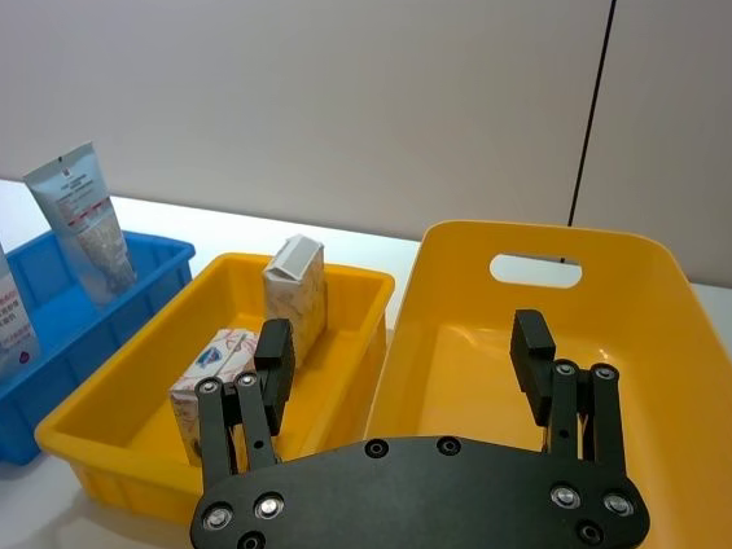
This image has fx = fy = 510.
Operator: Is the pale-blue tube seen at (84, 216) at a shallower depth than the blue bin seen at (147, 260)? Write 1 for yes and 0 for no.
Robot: 1
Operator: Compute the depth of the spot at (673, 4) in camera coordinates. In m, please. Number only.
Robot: 0.457
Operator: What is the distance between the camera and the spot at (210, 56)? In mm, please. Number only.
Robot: 636
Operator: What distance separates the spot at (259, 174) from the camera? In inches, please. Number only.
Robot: 27.8
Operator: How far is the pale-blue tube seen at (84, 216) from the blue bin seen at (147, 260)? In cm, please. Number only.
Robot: 9.0
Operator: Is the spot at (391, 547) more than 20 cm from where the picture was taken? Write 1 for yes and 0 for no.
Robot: 0
